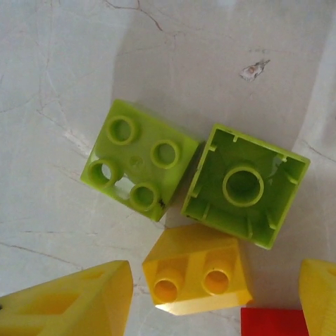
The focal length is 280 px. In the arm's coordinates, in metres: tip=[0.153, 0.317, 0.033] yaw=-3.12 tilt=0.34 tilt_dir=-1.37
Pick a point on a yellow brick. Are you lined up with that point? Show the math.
Yellow brick: at (197, 275)
Spot straight below the gripper: (214, 274)
Error right in the image ≈ -0.005 m
Error up in the image ≈ 0.002 m
Image right, in the arm's axes = (cos(yaw), sin(yaw)) = (cos(-3.12), sin(-3.12)) = (-1.000, -0.022)
Image up, in the arm's axes = (-sin(yaw), cos(yaw)) = (0.022, -1.000)
Move = error right * image right + error up * image up = -0.005 * (-1.000, -0.022) + 0.002 * (0.022, -1.000) = (0.005, -0.002) m
Target = tip + move = (0.153, 0.317) + (0.005, -0.002) = (0.158, 0.315) m
Distance to move = sqrt(0.005^2 + (-0.002)^2) = 0.005 m
Lined up (within 0.02 m)? 0.005 < 0.02, so yes
